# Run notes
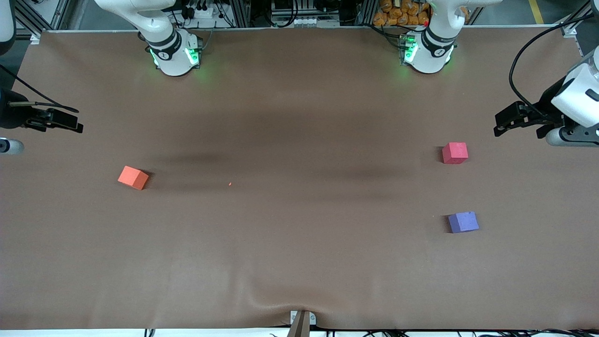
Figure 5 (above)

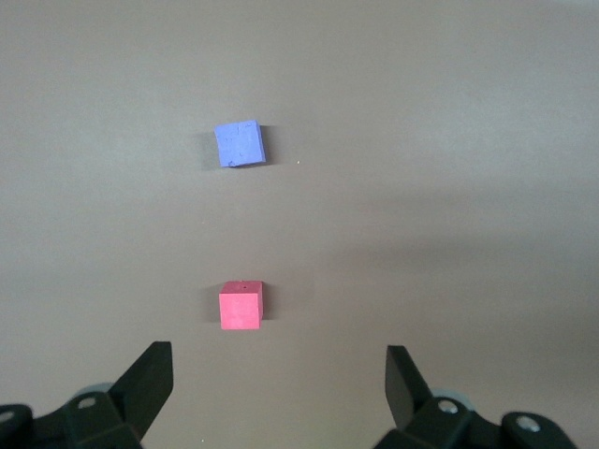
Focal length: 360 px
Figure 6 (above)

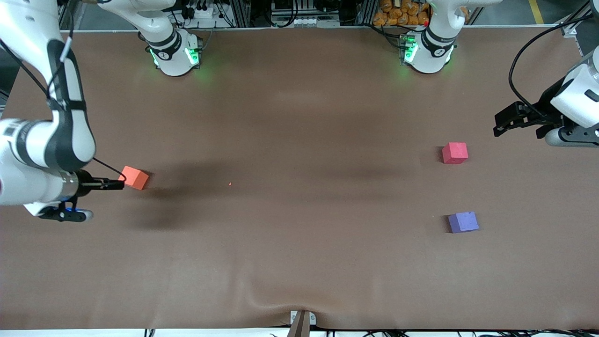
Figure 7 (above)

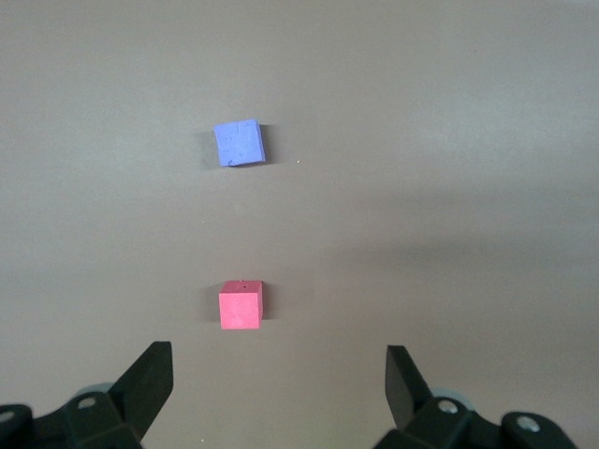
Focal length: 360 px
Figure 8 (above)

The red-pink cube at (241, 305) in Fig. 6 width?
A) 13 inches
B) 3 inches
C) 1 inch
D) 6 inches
B
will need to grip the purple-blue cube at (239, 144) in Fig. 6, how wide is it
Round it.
3 inches
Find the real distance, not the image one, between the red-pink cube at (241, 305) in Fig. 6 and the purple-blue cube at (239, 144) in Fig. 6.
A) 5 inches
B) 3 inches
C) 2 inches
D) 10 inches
D
